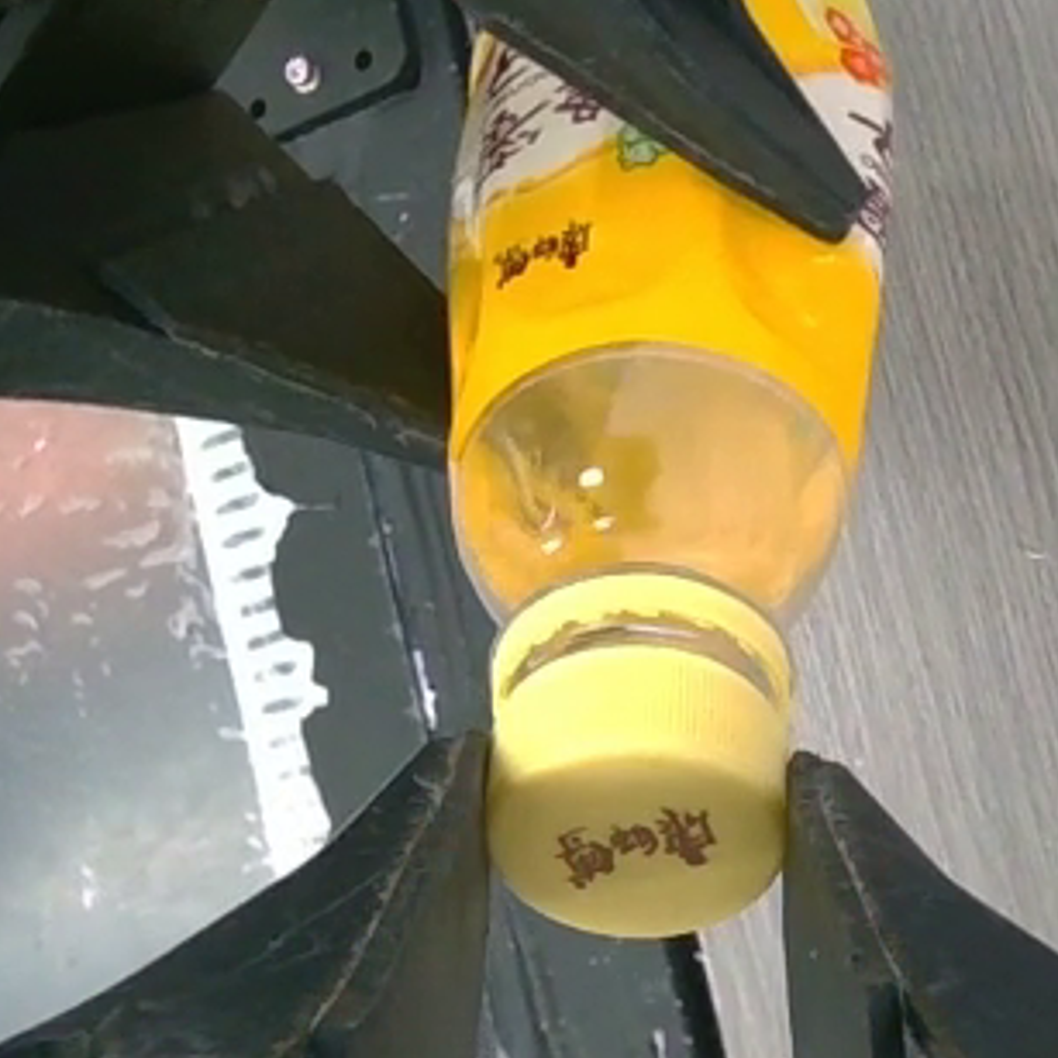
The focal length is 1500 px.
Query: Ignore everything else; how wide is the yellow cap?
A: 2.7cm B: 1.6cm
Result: A
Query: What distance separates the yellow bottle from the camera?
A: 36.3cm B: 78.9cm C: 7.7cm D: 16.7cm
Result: D
